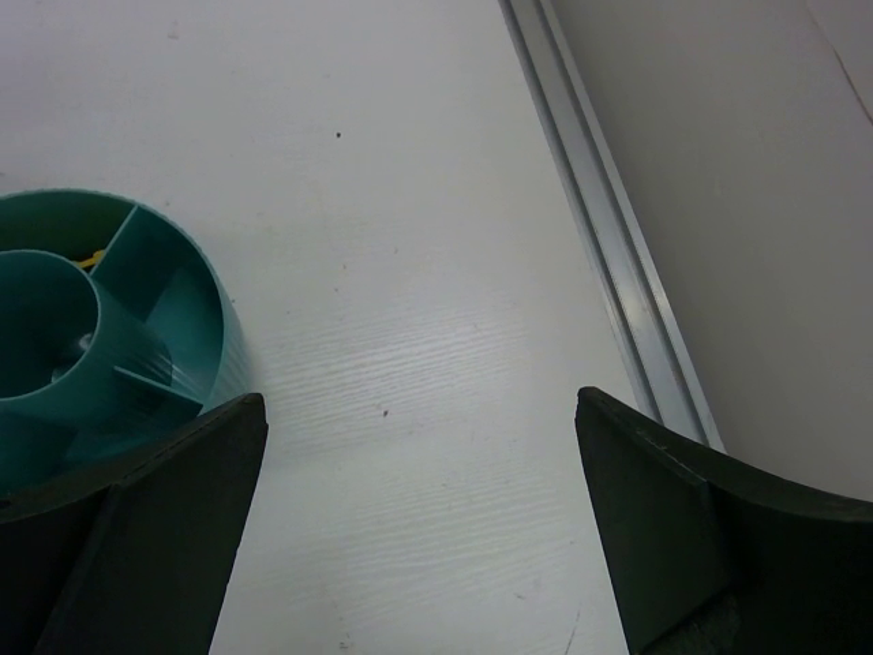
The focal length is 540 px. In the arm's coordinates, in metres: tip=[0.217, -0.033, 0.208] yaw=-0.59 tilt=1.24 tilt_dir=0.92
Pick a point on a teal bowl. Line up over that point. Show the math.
Teal bowl: pixel (123, 344)
Where the gripper would land: (383, 473)
Error right in the image ≈ -0.117 m
Error up in the image ≈ 0.042 m
Image right, in the arm's axes = (cos(yaw), sin(yaw)) = (cos(-0.59), sin(-0.59)) = (0.831, -0.556)
Image up, in the arm's axes = (-sin(yaw), cos(yaw)) = (0.556, 0.831)
Move = error right · image right + error up · image up = -0.117 · (0.831, -0.556) + 0.042 · (0.556, 0.831) = (-0.074, 0.100) m
Target = tip + move = (0.217, -0.033) + (-0.074, 0.100) = (0.143, 0.067) m
Distance to move = √((-0.074)² + 0.100²) = 0.124 m
Lined up already (within 0.02 m)? 0.124 ≥ 0.02, so no
